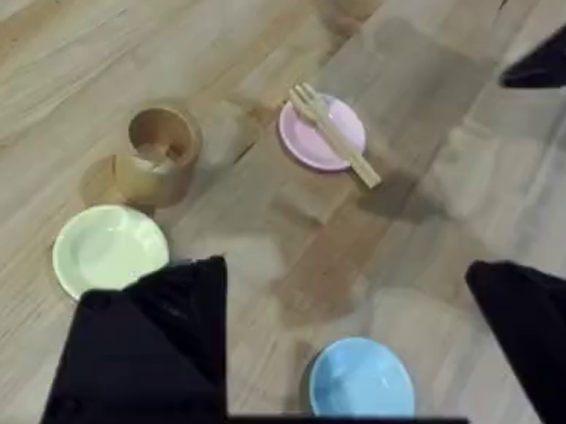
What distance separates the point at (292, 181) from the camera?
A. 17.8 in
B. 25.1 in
A.
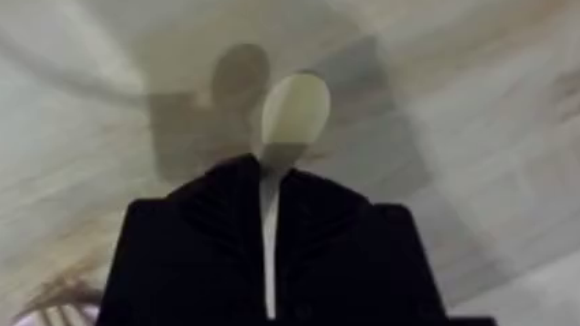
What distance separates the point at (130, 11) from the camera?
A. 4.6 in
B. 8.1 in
B.
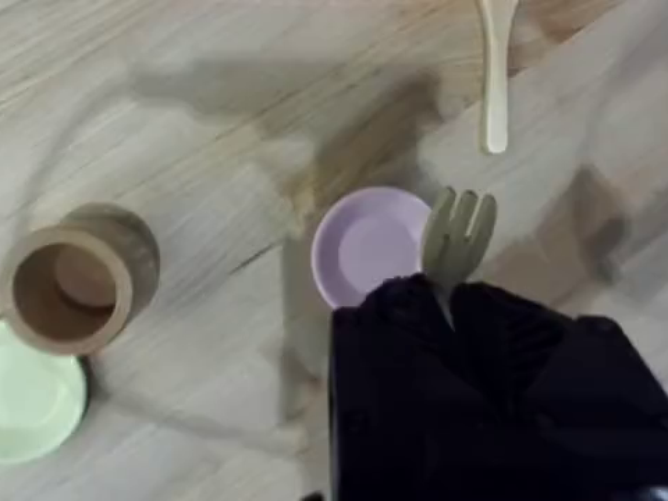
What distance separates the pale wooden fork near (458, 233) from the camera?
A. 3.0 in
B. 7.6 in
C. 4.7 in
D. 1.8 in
B.
